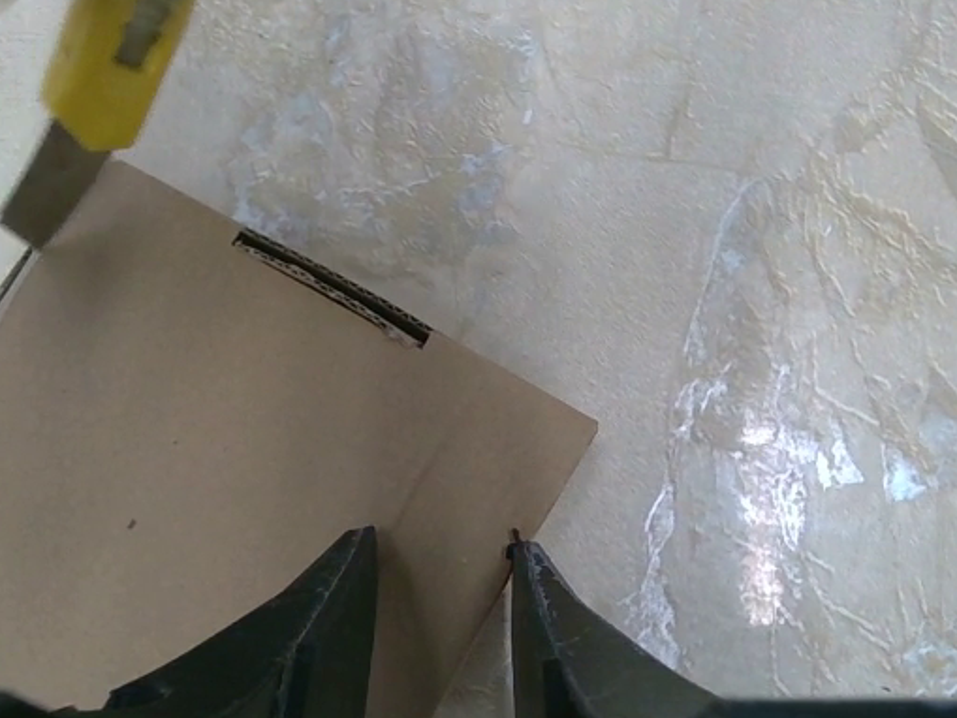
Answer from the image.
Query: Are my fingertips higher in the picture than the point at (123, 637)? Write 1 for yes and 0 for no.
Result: 1.
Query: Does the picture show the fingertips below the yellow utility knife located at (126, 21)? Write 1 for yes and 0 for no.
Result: 1.
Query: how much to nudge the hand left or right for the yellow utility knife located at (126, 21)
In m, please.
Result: 0.057 metres to the left, more or less.
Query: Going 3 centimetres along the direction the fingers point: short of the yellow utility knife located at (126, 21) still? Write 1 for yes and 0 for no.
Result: 1
